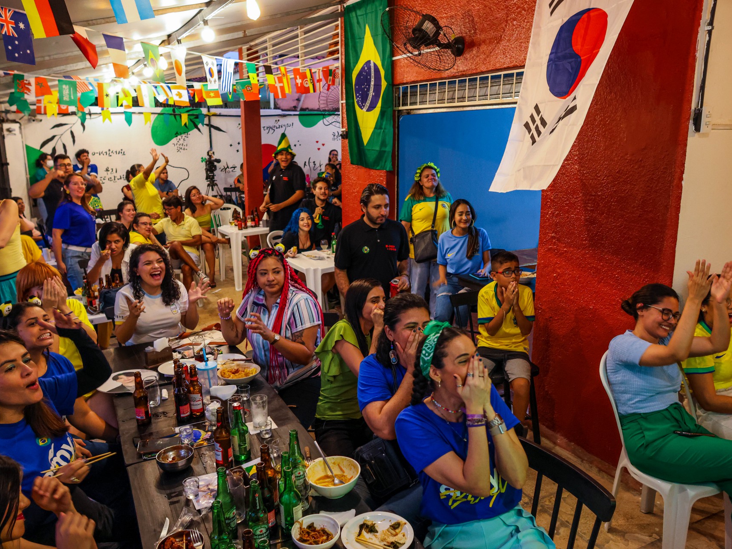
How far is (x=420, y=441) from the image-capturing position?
78.9 inches

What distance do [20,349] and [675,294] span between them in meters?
3.07

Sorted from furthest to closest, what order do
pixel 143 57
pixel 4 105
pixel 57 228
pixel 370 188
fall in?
1. pixel 4 105
2. pixel 143 57
3. pixel 57 228
4. pixel 370 188

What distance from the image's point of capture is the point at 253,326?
3.10 metres

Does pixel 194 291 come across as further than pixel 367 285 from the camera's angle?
Yes

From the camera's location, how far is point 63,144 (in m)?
12.7

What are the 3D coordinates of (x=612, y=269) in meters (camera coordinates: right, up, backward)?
(1.56, 0.03, -3.38)

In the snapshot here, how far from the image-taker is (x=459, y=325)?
5091 millimetres

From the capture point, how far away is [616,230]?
332 centimetres

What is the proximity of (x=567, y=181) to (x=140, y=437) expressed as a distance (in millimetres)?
2984

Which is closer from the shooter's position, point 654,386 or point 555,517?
point 555,517

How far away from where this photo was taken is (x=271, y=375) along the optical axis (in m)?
3.42

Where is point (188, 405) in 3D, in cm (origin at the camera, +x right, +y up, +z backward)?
(-90, -66, -269)

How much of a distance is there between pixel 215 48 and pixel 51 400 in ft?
25.2

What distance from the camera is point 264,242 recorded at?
9.28 m

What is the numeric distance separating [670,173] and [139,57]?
7.68 meters

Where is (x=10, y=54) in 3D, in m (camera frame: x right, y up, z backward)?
(-2.28, 1.41, -3.44)

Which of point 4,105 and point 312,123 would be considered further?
point 312,123

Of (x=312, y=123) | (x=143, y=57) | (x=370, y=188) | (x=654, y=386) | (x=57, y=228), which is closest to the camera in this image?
(x=654, y=386)

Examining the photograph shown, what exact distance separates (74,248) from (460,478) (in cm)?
560

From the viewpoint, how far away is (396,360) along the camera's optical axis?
248 cm

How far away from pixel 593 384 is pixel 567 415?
360 mm

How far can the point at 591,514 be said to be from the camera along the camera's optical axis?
10.4 feet
